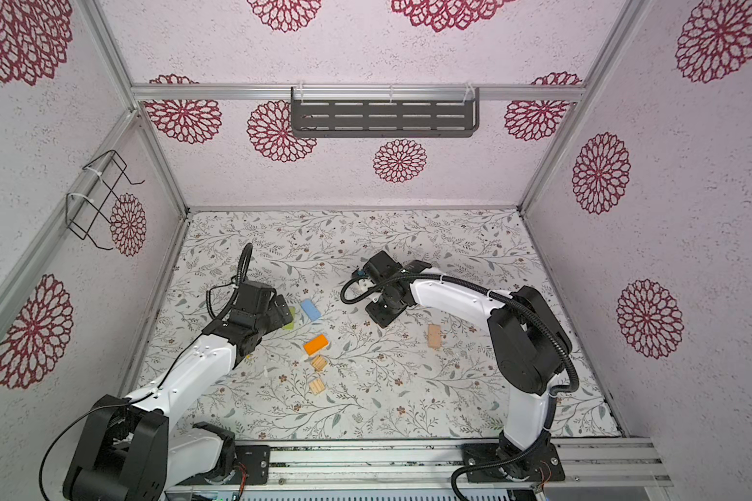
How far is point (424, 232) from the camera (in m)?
1.187
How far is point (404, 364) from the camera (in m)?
0.897
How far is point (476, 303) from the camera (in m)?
0.556
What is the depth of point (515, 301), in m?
0.540
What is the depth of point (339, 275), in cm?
106.8
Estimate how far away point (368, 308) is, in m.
0.843
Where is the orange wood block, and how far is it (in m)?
(311, 346), 0.926 m
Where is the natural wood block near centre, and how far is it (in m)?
(319, 363), 0.884 m
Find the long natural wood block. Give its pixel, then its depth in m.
(434, 330), 0.948 m
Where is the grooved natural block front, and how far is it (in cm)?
(317, 386), 85.1 cm
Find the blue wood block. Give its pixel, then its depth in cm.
(312, 311), 98.3 cm
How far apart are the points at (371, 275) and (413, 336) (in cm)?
26.4
